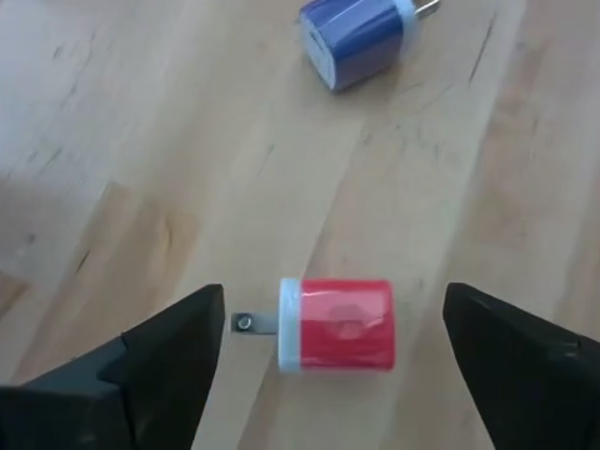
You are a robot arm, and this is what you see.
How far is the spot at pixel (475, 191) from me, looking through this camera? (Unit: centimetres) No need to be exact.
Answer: About 16 cm.
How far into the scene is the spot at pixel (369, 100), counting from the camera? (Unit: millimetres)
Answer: About 170 mm.
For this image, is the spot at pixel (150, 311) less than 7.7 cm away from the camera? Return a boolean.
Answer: False
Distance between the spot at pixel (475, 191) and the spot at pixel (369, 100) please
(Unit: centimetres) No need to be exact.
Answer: About 6 cm.
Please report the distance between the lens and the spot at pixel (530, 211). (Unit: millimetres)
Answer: About 158 mm.
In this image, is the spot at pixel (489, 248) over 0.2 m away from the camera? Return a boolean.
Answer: False
